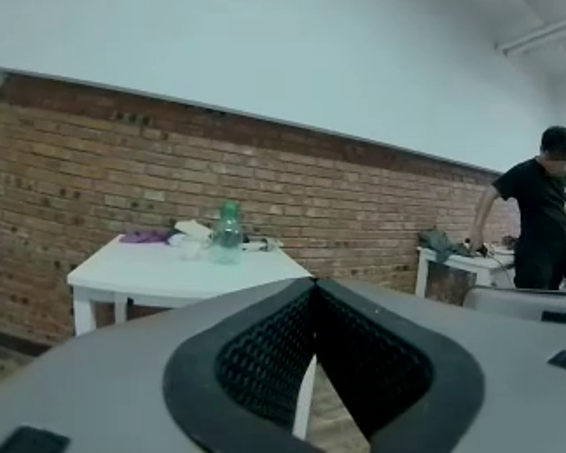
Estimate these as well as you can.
**Does this frame include the brick wall?**
Yes.

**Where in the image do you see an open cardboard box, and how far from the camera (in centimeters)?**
I can't find the open cardboard box in this picture.

**Say how far the white table located at 182,268 is from pixel 434,271. Answer in centimeters. Reply in plain English.**
179.7 cm or so.

**Pixel 79,242 is it farther from camera than pixel 502,167?**
No.

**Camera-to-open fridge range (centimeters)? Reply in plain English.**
I can't tell, because I don't see any open fridge.

**How long would a straight line from pixel 74,107 to pixel 77,135 be (centimeters)? Reply in plain English.**
Close to 14.6 cm.

**From this vantage point, how far off is the greenish bottle (centimeters)? Reply in plain English.**
It's roughly 106.7 cm from the lens.

